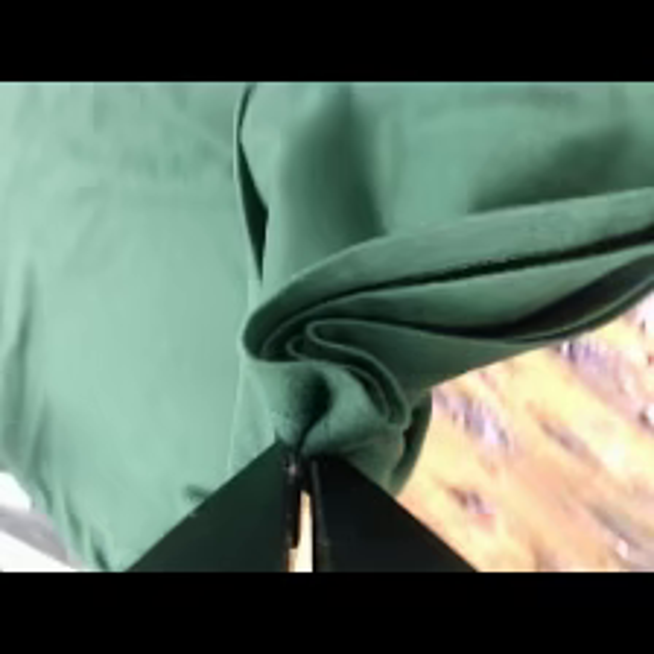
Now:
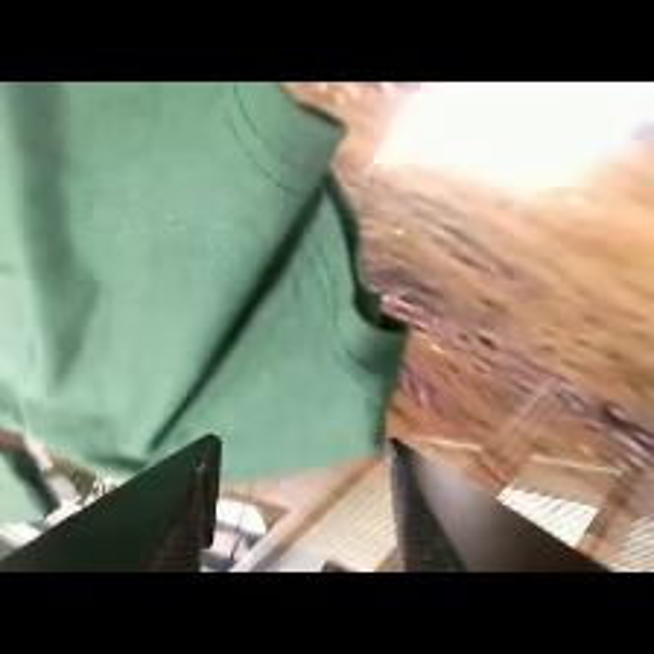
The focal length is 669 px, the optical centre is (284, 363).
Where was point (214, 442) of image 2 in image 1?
on the gripper
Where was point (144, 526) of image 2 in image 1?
on the gripper
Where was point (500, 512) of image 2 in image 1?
on the gripper
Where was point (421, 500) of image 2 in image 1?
on the gripper
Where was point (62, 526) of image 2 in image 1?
on the gripper
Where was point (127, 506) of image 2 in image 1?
on the gripper
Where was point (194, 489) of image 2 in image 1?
on the gripper
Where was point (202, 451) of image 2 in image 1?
on the gripper
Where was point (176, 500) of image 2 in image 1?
on the gripper
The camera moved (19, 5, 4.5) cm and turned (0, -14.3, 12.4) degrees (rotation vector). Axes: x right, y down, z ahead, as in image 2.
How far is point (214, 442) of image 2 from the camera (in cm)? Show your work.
In image 1: it moves with the camera, so can't triangulate
Depth ≈ 18.8 cm
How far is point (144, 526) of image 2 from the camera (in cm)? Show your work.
In image 1: it moves with the camera, so can't triangulate
Depth ≈ 13.5 cm
